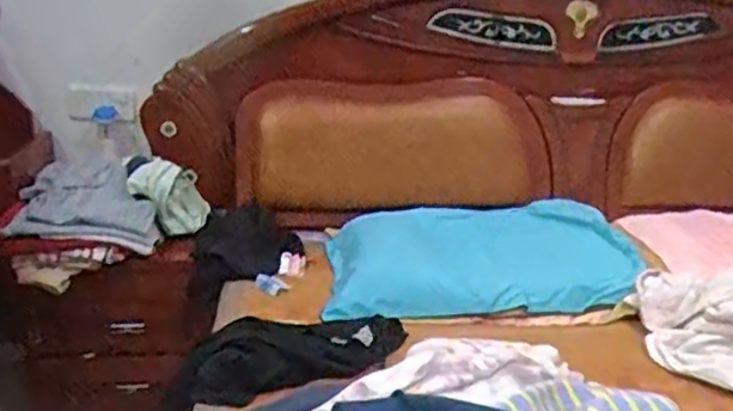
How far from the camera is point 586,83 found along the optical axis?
6.326 feet

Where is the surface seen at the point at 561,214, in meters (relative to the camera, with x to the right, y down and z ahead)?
(0.480, 0.022, 1.803)

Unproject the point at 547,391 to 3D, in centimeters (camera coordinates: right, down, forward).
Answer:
(21.0, 21.6, 85.7)

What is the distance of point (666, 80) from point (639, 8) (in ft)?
0.681

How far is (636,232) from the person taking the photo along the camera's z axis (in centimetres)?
179.9

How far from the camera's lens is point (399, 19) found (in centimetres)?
183.6

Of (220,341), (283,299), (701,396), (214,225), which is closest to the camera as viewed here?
(701,396)

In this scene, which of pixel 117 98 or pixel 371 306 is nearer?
pixel 371 306

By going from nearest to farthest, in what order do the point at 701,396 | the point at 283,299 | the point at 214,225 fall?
1. the point at 701,396
2. the point at 283,299
3. the point at 214,225

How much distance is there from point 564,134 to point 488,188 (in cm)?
24.0

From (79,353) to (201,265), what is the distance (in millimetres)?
338

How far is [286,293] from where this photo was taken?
156.9cm

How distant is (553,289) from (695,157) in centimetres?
65.5

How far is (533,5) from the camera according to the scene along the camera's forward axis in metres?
1.837

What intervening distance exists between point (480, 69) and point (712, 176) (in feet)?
2.190

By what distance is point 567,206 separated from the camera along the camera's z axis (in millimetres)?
1842

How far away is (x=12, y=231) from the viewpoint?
1.452 meters

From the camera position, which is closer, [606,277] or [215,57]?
[606,277]

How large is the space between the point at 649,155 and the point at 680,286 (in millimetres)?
503

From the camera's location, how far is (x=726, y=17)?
186.8 centimetres

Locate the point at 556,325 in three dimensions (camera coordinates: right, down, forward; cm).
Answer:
(38.2, 24.1, 147.7)

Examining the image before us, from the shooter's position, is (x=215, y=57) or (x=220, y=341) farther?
(x=215, y=57)

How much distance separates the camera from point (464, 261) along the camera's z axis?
162.3 centimetres
